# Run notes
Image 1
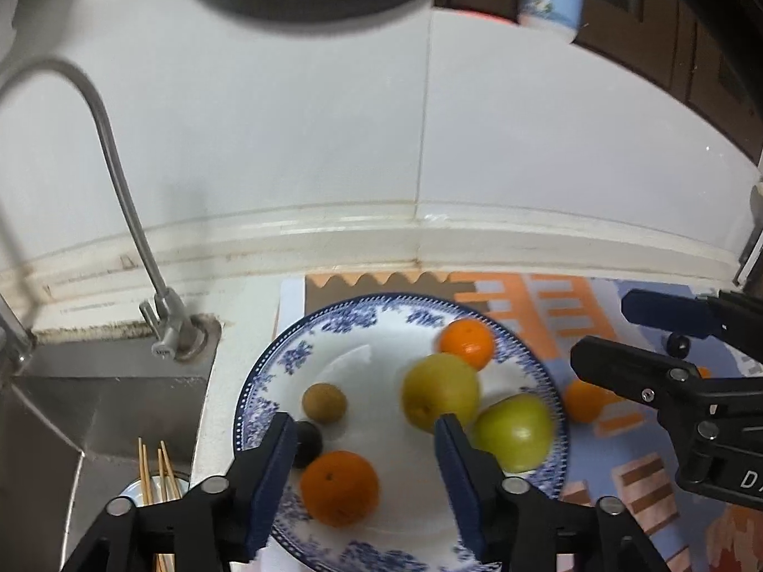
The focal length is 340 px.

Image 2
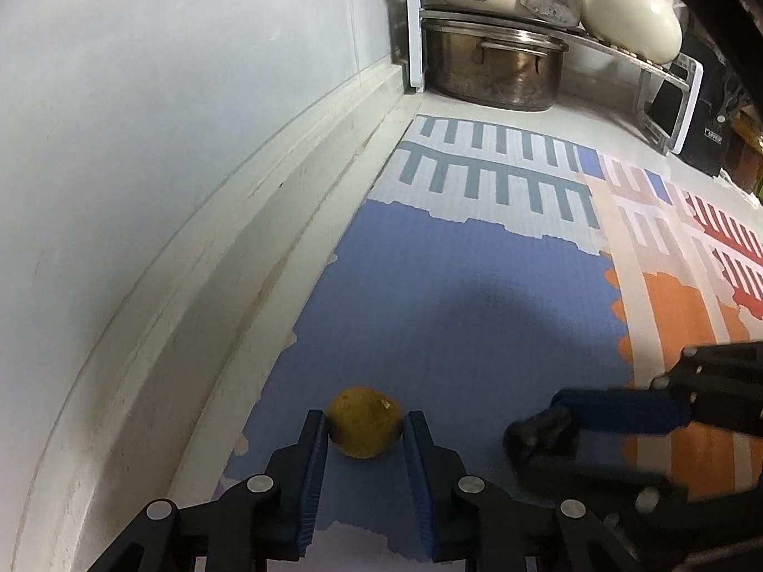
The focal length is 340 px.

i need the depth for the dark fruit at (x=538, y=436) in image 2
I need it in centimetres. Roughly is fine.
11
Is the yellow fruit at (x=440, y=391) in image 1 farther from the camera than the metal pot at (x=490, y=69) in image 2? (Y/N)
N
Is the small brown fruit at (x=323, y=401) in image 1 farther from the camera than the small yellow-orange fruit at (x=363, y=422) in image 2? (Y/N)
Y
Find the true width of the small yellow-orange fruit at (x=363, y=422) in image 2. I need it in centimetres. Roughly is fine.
3
